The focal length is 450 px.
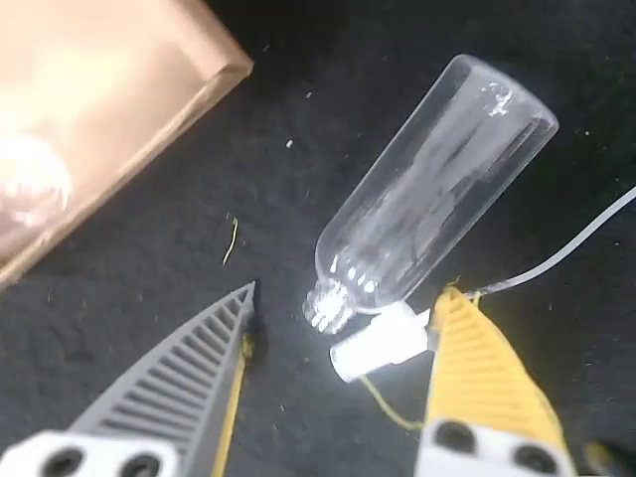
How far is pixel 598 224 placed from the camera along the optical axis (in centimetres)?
19.0

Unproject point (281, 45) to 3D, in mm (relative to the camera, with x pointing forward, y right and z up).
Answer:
(177, -10, 73)

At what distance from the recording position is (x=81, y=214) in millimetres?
200

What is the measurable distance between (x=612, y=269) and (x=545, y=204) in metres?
0.045

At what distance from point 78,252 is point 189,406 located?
15.6 centimetres

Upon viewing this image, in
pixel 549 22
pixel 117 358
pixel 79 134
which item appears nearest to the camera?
pixel 549 22

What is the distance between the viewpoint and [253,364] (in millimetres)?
228

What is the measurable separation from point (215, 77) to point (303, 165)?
0.062m

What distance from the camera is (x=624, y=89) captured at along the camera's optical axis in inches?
6.77

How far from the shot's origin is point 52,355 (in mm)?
237

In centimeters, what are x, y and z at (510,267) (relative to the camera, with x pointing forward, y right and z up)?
(20.0, 8.9, -1.5)

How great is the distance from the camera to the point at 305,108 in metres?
0.184

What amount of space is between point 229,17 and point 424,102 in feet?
0.273

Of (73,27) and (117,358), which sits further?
(117,358)

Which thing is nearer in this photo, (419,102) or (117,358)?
(419,102)

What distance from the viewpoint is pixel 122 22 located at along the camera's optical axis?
17.6 centimetres

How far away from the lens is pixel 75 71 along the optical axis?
184 mm

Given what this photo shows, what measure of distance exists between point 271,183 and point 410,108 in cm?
6.5

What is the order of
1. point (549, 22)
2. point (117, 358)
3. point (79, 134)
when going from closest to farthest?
point (549, 22) < point (79, 134) < point (117, 358)

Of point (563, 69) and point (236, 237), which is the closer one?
point (563, 69)

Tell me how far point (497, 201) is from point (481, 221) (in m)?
0.010

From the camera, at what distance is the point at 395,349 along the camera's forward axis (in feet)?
0.683

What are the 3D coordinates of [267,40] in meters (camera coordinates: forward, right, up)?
(0.177, -0.016, 0.075)
